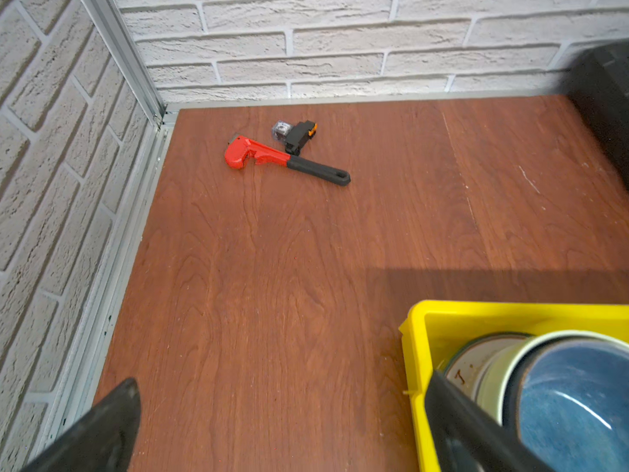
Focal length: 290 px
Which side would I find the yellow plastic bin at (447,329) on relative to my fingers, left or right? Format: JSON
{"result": "right"}
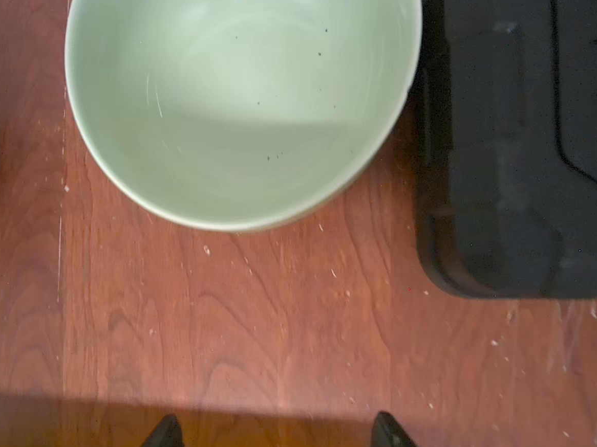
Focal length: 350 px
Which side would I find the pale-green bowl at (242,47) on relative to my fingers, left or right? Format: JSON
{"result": "left"}
